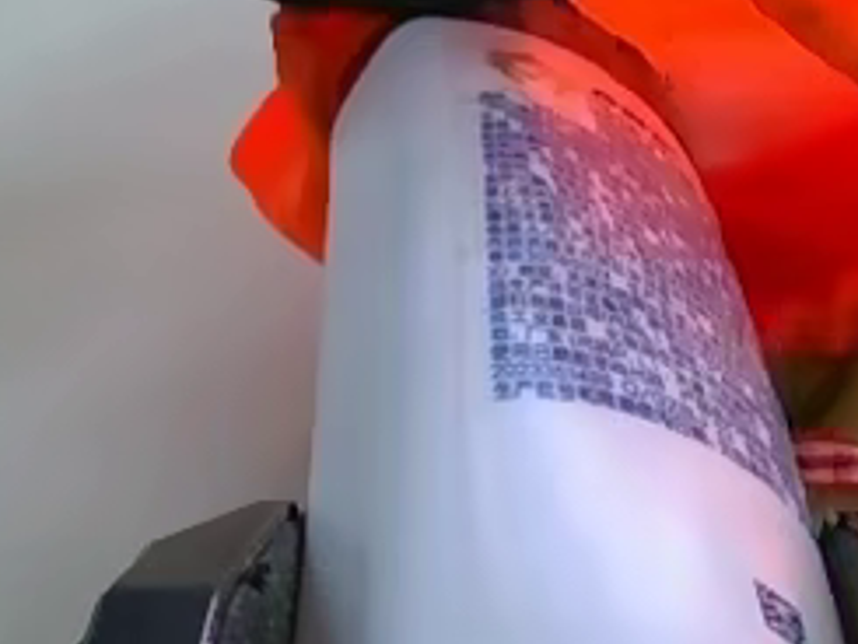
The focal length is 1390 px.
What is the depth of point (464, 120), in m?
0.12
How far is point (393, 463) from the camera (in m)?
0.09
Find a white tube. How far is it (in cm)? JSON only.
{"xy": [548, 449], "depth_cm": 8.4}
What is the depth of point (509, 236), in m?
0.10
